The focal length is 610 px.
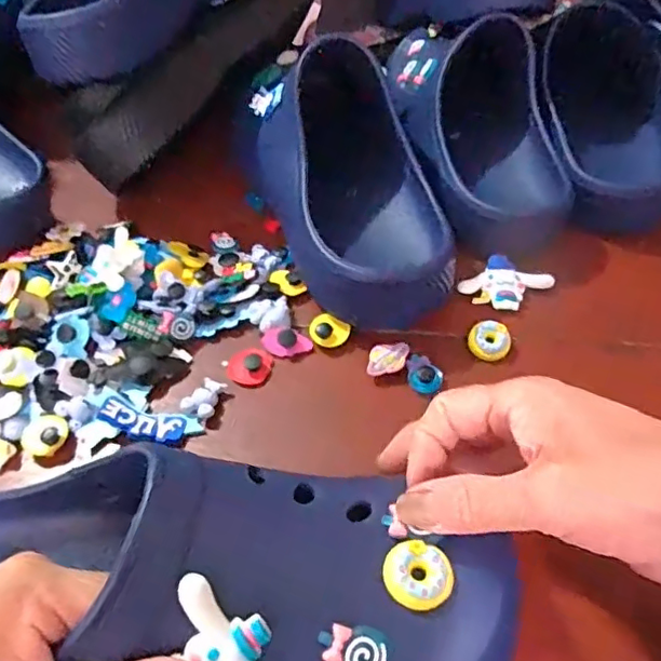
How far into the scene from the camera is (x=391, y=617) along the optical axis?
21.9 cm

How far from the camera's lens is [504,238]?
397 mm

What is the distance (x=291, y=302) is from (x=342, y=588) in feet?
0.67

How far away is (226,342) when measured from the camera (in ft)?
1.24

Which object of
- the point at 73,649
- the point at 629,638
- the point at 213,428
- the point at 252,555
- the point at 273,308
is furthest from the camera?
the point at 273,308

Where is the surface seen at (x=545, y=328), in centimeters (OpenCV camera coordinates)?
(12.9, -0.1, 36.4)

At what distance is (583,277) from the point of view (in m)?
0.39

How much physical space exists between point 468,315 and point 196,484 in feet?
0.71

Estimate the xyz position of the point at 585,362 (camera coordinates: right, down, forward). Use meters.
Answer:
(0.145, 0.018, 0.343)

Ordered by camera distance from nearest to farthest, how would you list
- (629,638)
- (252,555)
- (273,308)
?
(252,555), (629,638), (273,308)

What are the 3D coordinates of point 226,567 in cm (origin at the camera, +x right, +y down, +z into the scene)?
(-3.6, 8.2, 21.0)

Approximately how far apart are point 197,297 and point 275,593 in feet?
0.71

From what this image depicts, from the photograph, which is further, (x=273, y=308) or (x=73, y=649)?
(x=273, y=308)

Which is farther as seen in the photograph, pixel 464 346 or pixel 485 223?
pixel 485 223

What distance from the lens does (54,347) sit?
1.153 ft

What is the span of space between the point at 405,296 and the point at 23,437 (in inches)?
9.08

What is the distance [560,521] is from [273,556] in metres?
0.10

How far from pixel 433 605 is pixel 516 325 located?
0.20 metres

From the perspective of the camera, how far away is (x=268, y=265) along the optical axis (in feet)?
1.35

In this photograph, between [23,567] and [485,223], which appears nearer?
[23,567]

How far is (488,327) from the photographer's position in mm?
355

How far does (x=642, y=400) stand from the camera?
0.32 m

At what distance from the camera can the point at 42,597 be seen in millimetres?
193
